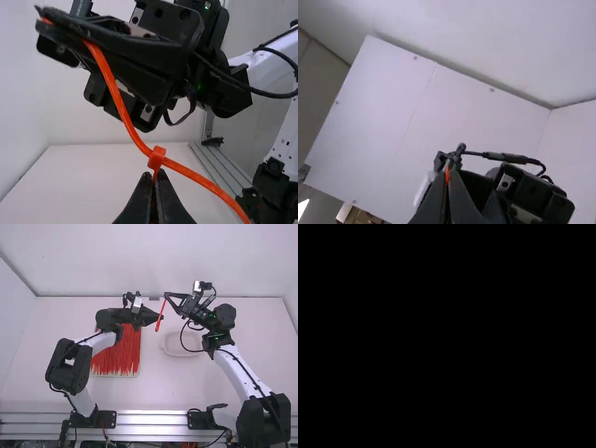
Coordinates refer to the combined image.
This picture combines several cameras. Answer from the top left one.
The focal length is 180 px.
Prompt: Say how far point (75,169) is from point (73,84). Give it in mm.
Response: 365

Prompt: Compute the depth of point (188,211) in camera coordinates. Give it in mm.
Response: 513

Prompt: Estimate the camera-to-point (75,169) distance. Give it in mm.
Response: 698

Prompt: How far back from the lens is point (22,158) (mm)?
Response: 668

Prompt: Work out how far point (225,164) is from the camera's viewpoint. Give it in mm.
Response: 689

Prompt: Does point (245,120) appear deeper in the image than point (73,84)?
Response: yes

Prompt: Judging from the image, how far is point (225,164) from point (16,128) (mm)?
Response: 776

